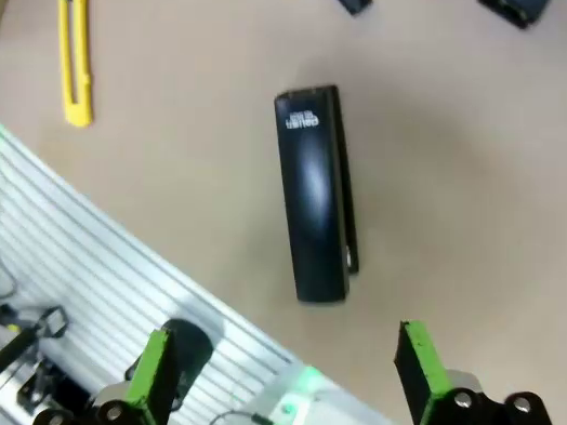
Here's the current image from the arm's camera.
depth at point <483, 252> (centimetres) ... 23.1
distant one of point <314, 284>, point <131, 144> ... point <131, 144>
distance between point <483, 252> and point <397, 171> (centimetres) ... 7.8
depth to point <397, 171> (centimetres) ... 22.8
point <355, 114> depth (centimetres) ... 22.2
